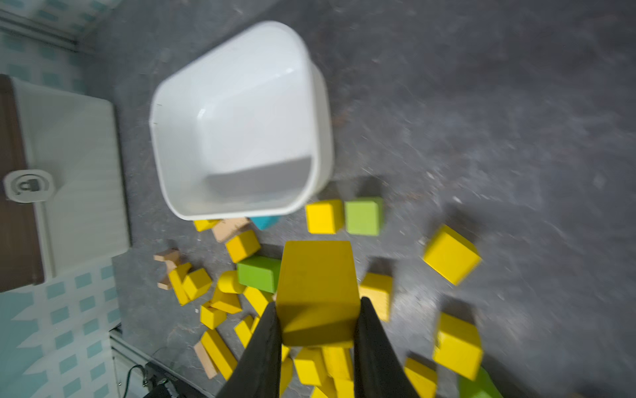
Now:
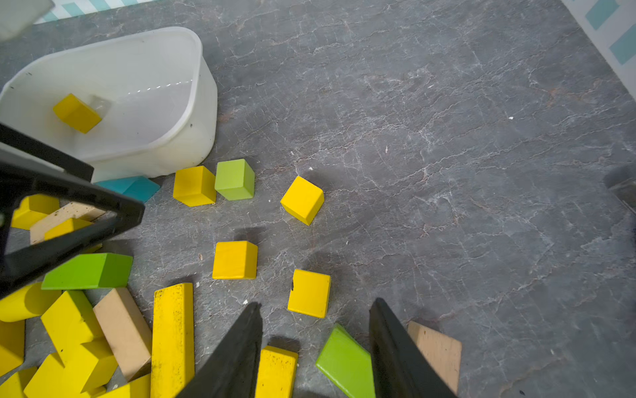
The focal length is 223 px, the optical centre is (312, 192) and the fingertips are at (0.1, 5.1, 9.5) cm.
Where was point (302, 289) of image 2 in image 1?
[451, 352]
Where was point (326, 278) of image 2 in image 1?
[477, 347]
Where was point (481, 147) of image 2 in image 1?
out of view
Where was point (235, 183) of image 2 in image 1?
[368, 227]
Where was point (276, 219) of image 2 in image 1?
[411, 253]
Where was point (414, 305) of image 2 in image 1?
[584, 380]
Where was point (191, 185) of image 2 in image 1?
[324, 225]
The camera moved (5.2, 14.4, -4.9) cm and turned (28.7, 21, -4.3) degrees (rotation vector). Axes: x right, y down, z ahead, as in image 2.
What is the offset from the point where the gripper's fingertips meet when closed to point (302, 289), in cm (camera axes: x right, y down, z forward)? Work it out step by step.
Same point in image 1: (451, 352)
Lens distortion: small
Without the rotation = (451, 352) rotated by (-28.7, -21, 4.3) degrees = (390, 586)
Disparity in y = 586 - 289 = 297 px
Pixels from centre = 586 - 192 = 394 px
Depth = (focal length * move down - pixels from centre * move ahead) / disparity = (223 * 14.4 - 394 * (-4.9)) / 297 = (3211.2 - (-1930.6)) / 297 = 5141.8 / 297 = 17.3 cm
Right of the camera ≈ -0.8 cm
Down from the camera ≈ 7.0 cm
From the fingertips = (right, down, depth) - fingertips = (-0.8, 7.0, 17.3) - (0.1, 5.1, 9.5) = (-0.9, 1.9, 7.8) cm
Would closing now pinch that exact spot? no
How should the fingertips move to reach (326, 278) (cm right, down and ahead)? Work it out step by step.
Same point in image 1: (477, 347)
Lens distortion: small
Without the rotation = (477, 347) rotated by (-28.7, -21, 4.3) degrees = (418, 559)
Disparity in y = 559 - 278 = 281 px
Pixels from centre = 559 - 192 = 367 px
Depth = (focal length * move down - pixels from centre * move ahead) / disparity = (223 * 14.4 - 367 * (-4.9)) / 281 = (3211.2 - (-1798.3)) / 281 = 5009.5 / 281 = 17.8 cm
Right of the camera ≈ 1.1 cm
Down from the camera ≈ 6.4 cm
From the fingertips = (right, down, depth) - fingertips = (1.1, 6.4, 17.8) - (0.1, 5.1, 9.5) = (1.0, 1.3, 8.3) cm
Would closing now pinch that exact spot? no
